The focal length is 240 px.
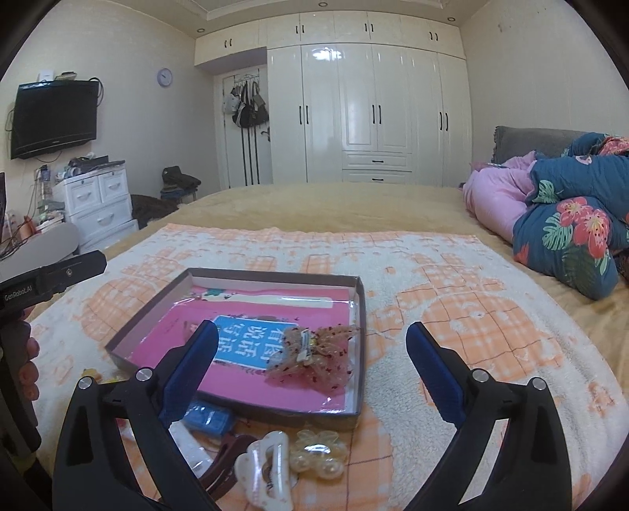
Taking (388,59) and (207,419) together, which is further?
(388,59)

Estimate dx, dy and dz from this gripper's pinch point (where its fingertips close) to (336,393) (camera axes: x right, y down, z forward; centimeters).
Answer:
(2.3, 9.8, 8.4)

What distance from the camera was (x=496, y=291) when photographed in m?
0.341

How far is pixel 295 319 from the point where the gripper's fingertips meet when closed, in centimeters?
20.6

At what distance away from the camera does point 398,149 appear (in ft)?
7.732

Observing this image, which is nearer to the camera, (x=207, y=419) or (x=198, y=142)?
(x=207, y=419)

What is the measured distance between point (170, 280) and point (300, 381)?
0.355 m

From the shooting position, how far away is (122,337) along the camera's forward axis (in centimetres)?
23.6

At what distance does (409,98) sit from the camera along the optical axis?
82.07 inches

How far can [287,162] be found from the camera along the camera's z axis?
2.594 m

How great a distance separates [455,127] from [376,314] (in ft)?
9.364

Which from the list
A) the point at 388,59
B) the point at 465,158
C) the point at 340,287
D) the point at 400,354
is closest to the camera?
the point at 400,354

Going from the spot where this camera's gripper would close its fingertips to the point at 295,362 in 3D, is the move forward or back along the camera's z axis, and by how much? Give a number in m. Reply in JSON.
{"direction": "forward", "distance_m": 0.100}

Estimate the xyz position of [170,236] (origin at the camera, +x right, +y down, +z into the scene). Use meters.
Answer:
(-0.456, -0.071, 0.681)

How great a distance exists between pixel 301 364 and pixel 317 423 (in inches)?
2.81

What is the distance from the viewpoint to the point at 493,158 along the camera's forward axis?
1.509 metres

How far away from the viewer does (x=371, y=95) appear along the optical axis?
2150 mm

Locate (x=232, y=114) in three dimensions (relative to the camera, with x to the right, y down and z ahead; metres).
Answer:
(-1.109, -2.022, 2.819)

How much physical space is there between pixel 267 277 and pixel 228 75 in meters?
3.635

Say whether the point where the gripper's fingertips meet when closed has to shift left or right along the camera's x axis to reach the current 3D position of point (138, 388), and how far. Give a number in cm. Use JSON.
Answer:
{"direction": "left", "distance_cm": 5.5}

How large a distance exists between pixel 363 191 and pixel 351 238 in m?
0.766

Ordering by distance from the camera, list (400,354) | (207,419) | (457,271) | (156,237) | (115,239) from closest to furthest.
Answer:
(207,419) < (400,354) < (457,271) < (156,237) < (115,239)

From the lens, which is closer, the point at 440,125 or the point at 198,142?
the point at 440,125

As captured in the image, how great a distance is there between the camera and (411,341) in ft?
0.338

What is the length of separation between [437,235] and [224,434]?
26.38 inches

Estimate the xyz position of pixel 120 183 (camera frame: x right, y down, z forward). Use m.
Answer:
(-1.337, -0.524, 1.226)

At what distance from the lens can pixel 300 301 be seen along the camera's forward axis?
36.6 cm
